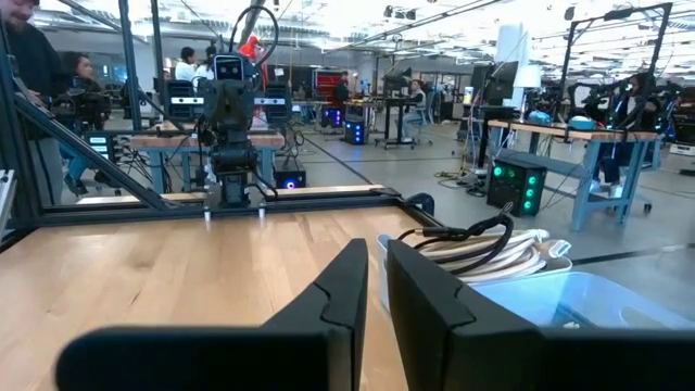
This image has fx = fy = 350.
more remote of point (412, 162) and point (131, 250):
Point (412, 162)
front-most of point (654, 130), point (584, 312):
Point (584, 312)
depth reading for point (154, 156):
1.84m
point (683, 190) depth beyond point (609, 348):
4.60m
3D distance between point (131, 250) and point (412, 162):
4.84m
